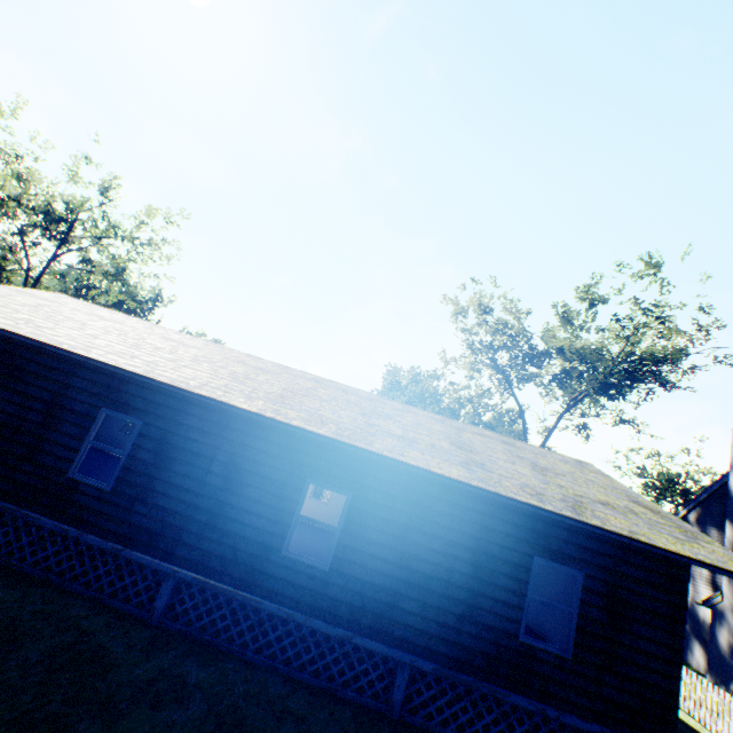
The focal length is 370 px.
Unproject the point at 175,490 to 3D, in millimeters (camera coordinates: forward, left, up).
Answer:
(7934, 4128, -2690)

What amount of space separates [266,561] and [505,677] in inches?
203

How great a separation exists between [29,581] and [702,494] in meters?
28.9

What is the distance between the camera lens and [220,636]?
7645mm

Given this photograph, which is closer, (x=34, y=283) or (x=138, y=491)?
(x=138, y=491)

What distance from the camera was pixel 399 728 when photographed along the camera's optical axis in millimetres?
6648

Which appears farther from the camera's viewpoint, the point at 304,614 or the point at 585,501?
the point at 585,501

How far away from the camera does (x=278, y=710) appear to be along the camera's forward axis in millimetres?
6109

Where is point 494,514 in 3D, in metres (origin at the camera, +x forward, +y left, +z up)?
(7.82, -2.73, -3.17)

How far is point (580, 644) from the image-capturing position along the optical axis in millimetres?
7203

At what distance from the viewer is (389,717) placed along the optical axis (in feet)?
22.6

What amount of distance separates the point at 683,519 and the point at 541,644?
21341mm

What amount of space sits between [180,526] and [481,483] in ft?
20.6

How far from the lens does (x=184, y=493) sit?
792cm

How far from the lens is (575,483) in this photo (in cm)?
921

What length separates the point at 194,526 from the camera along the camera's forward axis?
7746 millimetres

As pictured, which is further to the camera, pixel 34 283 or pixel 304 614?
pixel 34 283

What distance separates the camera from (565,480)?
30.3ft

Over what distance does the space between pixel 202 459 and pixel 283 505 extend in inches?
82.1

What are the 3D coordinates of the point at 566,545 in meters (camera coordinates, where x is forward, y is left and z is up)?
(7.67, -4.18, -3.75)

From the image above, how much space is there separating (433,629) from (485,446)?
4794 millimetres
